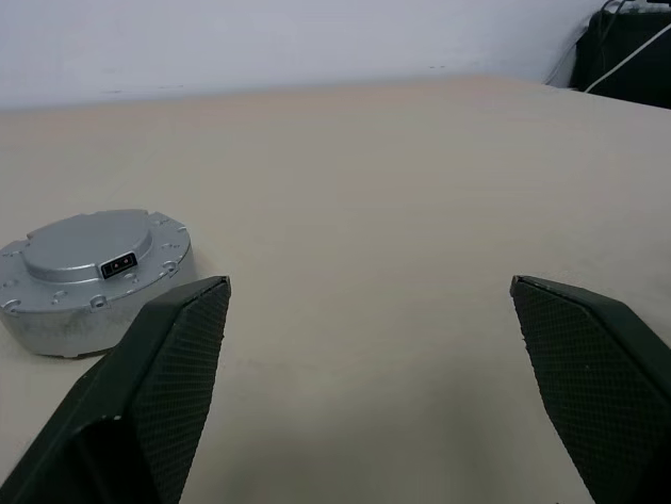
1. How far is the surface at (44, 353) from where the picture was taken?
That's 18.0cm.
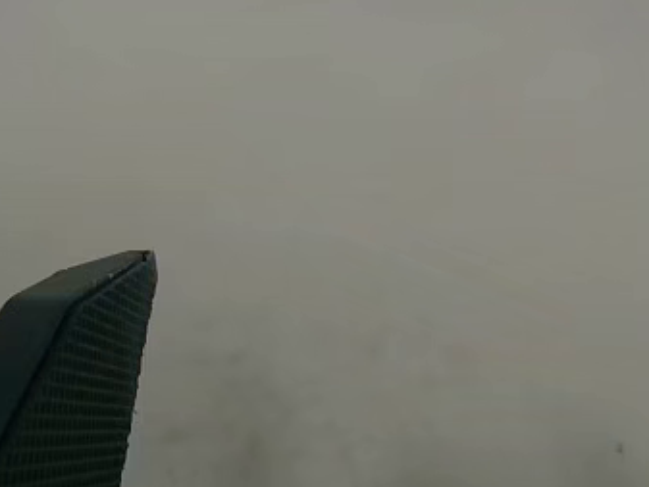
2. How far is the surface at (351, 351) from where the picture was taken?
That's 21.7cm.
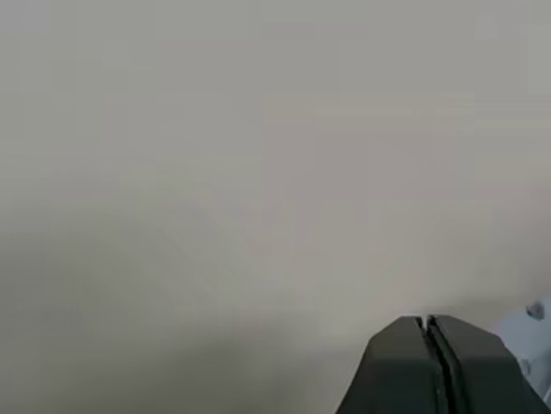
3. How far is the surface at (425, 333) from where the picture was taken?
That's 9.1cm.
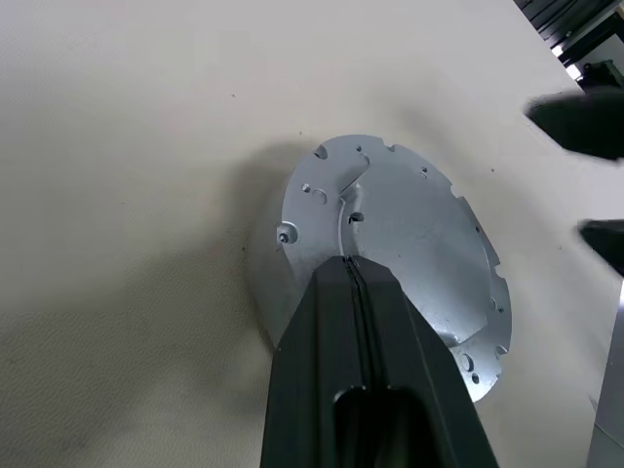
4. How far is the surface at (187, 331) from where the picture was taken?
That's 10.9cm.
